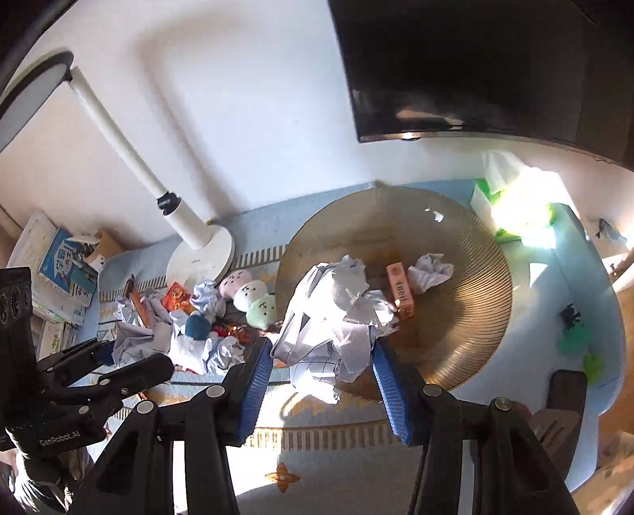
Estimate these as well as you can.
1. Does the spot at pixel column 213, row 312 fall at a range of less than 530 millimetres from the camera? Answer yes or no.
yes
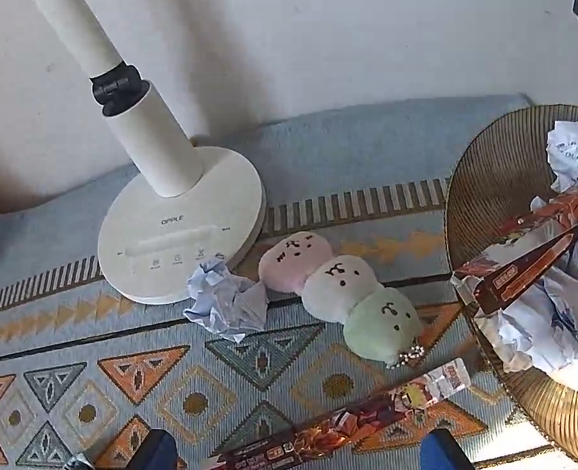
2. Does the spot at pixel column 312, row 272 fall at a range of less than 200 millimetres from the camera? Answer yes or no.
no
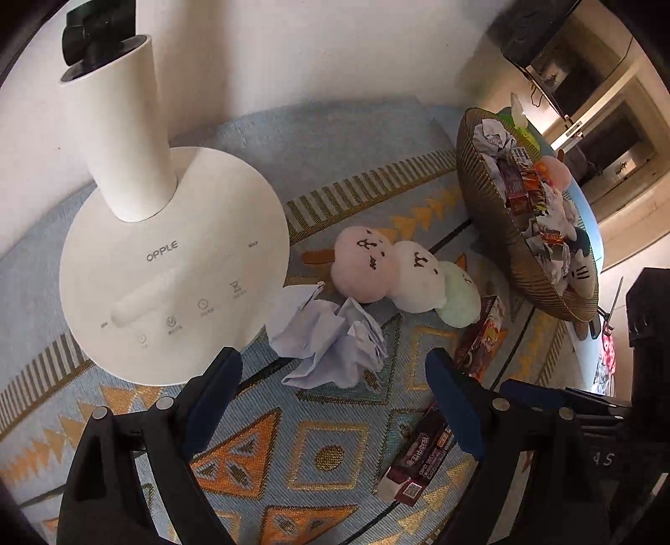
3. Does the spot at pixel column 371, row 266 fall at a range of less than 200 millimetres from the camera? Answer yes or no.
yes
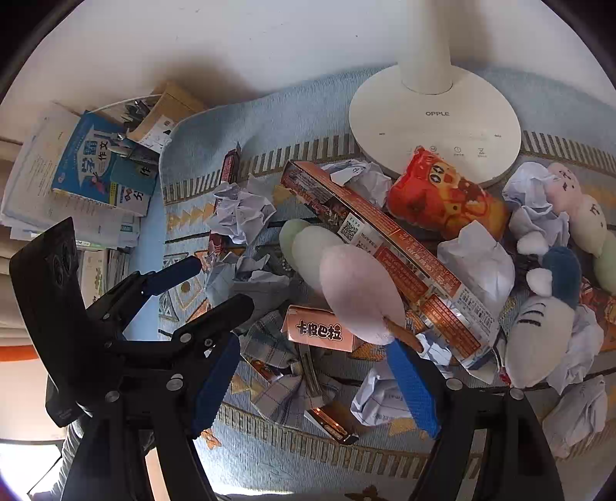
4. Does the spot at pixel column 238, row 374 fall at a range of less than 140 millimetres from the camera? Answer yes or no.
no
